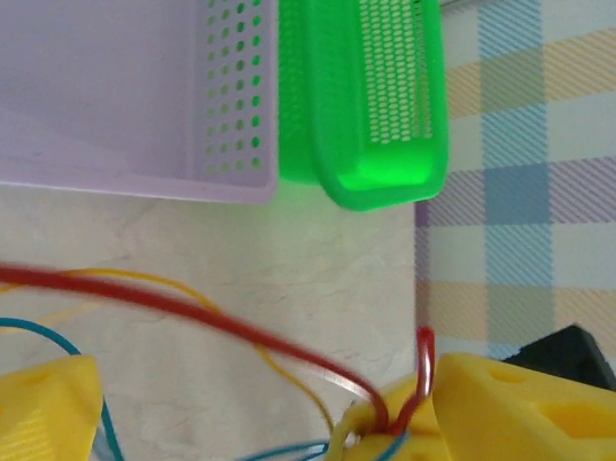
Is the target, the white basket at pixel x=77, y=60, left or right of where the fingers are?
left
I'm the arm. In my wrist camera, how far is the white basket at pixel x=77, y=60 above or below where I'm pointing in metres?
0.031 m up
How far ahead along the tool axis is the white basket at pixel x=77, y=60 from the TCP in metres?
0.233 m
